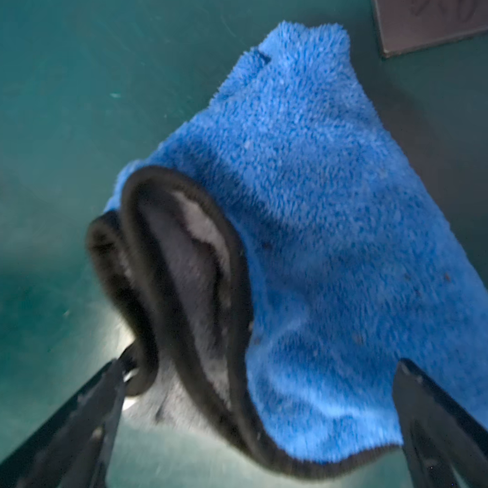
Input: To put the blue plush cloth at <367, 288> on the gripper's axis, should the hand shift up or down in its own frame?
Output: up
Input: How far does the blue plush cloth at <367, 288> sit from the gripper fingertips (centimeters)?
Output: 4.9 cm
